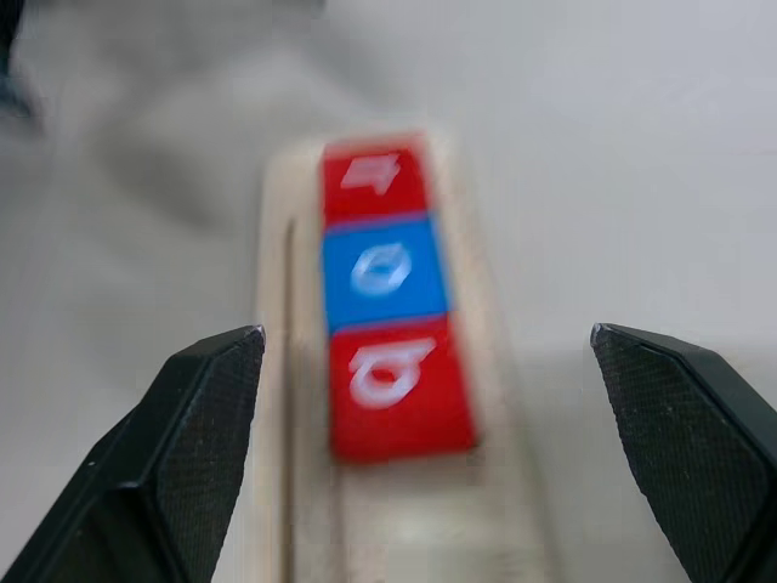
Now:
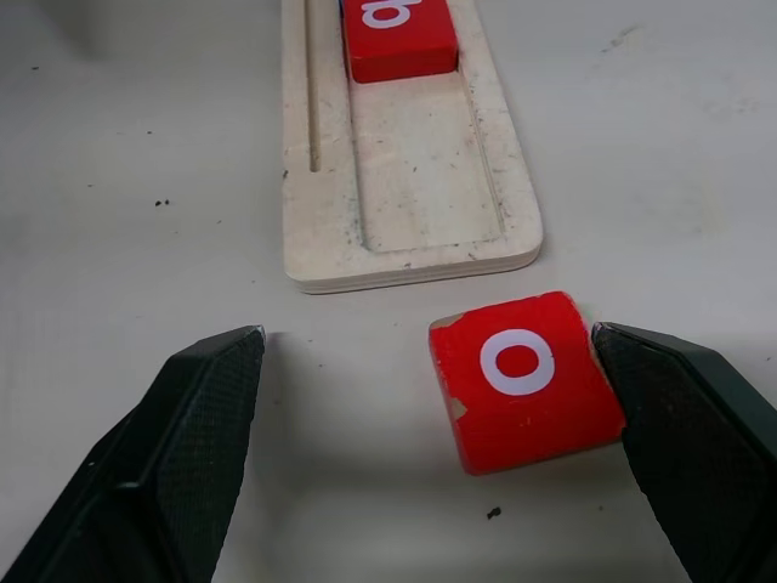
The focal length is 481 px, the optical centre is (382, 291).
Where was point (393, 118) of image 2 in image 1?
[390, 539]
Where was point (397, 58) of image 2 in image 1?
[396, 459]
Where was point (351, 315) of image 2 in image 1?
out of view
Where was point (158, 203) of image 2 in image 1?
out of view
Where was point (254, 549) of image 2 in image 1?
out of view
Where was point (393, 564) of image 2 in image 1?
out of view
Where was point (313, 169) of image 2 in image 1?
out of view
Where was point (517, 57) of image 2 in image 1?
[552, 424]
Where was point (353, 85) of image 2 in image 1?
[340, 473]
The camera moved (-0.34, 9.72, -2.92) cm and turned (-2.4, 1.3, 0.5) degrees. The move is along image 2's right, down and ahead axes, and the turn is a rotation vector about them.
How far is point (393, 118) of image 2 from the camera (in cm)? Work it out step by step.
In image 1: (390, 539)
Lens distortion: small
Without the rotation = (390, 539) rotated by (2.4, -1.3, -0.5) degrees = (381, 514)
Parallax in y = 514 − 118 = 396 px
Pixels from centre = 514 − 291 = 223 px
Depth = (focal length × move down − pixels from centre × move ahead) / parallax = (481 × 9.72 − 223 × (-2.92)) / 396 = (4675.32 − (-651.16)) / 396 = 5326.48 / 396 = 13.5 cm
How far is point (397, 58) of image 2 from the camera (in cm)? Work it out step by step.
In image 1: (396, 459)
Lens distortion: small
Without the rotation = (396, 459) rotated by (2.4, -1.3, -0.5) degrees = (386, 437)
Parallax in y = 437 − 58 = 379 px
Pixels from centre = 437 − 291 = 146 px
Depth = (focal length × move down − pixels from centre × move ahead) / parallax = (481 × 9.72 − 146 × (-2.92)) / 379 = (4675.32 − (-426.32)) / 379 = 5101.64 / 379 = 13.5 cm
